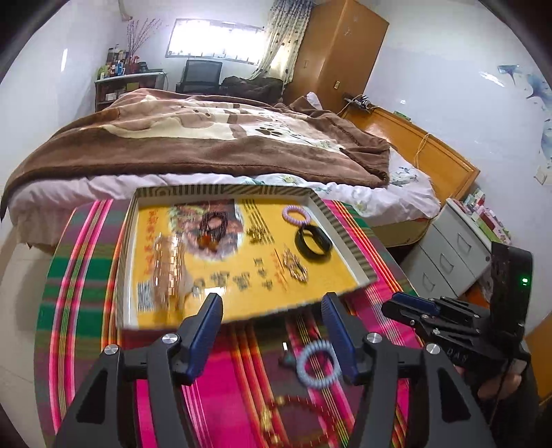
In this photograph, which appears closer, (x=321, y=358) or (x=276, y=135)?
(x=321, y=358)

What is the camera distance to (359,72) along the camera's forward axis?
4.994 ft

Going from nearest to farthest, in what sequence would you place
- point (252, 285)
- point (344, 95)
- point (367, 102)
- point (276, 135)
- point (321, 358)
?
point (321, 358)
point (252, 285)
point (276, 135)
point (367, 102)
point (344, 95)

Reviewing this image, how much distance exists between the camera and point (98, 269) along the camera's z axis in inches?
7.91

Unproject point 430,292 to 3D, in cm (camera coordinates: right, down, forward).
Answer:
(82.7, 26.8, 87.3)

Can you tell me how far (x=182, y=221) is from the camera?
29.7 centimetres

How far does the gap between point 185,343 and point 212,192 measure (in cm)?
30.2

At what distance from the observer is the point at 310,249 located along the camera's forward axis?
12.08 inches

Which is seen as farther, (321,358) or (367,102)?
(367,102)

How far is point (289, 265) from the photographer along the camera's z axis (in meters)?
0.293

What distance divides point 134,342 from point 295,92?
100.58 inches

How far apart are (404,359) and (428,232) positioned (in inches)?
44.07

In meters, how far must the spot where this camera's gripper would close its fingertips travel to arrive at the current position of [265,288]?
0.129

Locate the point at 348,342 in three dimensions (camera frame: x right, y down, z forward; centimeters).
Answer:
(3.2, 4.3, 7.9)

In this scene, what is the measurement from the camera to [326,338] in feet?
0.752

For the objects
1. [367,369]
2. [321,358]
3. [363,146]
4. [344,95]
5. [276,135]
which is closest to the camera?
[367,369]

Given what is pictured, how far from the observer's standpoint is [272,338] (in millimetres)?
215

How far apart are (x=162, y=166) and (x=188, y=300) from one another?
1.303ft

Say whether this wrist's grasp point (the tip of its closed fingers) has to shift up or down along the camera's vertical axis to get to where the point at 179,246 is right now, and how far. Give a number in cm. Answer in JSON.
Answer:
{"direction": "up", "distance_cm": 3.0}

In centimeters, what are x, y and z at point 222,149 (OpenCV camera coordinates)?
(-16.5, -29.9, 62.7)

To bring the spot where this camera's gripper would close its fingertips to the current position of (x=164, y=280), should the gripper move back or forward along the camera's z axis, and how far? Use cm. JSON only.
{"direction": "forward", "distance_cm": 4.6}

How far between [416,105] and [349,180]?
131.8 centimetres

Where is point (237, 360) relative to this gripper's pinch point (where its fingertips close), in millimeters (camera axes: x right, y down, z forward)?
(-36, 85, 56)

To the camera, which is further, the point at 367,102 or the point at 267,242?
the point at 367,102

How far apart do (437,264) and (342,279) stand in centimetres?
91.5

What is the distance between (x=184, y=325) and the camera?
8.7cm

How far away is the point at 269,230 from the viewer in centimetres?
33.5
